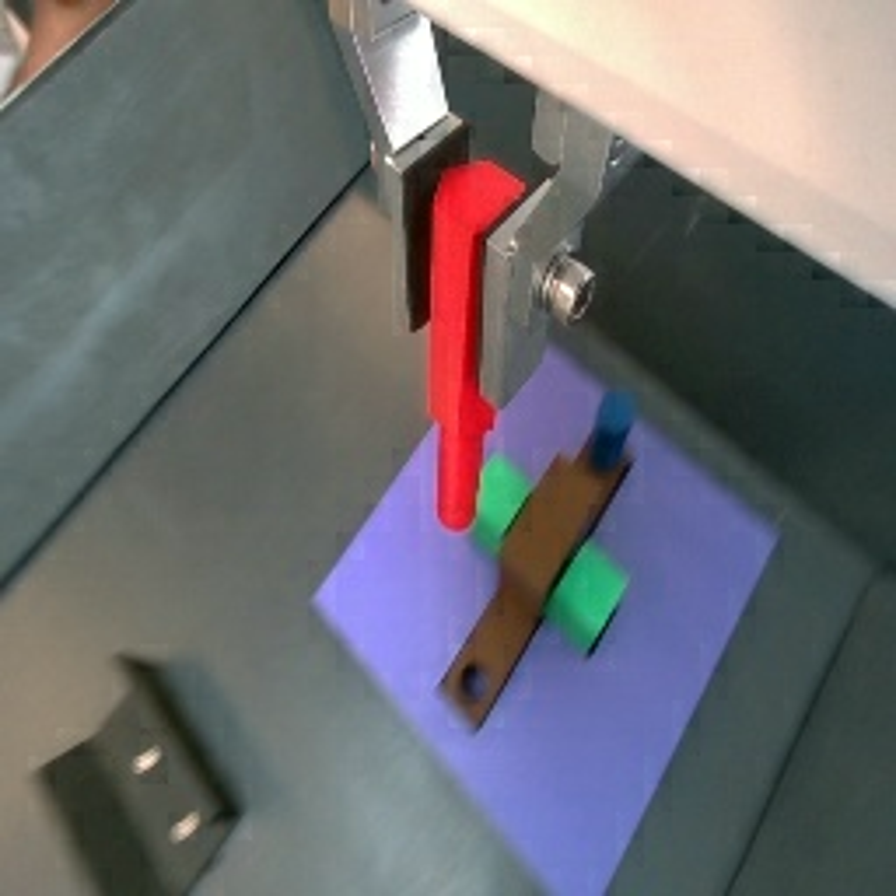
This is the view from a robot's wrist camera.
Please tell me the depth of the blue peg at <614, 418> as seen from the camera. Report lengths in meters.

0.335 metres

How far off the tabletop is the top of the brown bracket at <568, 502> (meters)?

0.133 metres

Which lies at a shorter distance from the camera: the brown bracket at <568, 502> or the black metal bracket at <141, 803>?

the brown bracket

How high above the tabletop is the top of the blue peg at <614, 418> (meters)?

0.122 metres

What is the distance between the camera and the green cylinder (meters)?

0.319 metres

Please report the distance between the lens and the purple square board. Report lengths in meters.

0.341 metres

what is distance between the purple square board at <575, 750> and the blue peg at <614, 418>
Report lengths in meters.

0.158 metres

